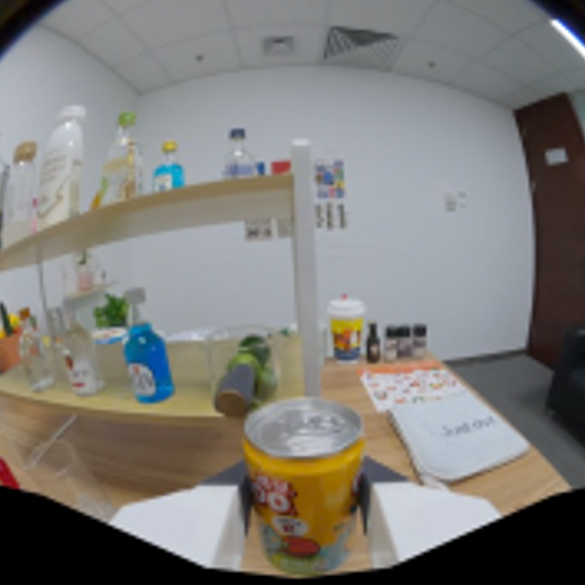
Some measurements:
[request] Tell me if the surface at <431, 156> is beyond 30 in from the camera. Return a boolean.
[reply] True
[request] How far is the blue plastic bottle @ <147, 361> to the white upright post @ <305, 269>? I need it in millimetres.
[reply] The distance is about 150 mm.
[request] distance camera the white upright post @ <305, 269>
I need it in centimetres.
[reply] The depth is 18.1 cm.
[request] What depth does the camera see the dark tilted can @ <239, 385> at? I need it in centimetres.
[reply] Estimated at 15.8 cm.
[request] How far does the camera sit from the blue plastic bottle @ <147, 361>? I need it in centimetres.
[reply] 21.3 cm from the camera.
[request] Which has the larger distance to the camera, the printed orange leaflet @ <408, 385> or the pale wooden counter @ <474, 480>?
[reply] The printed orange leaflet is the farther one.
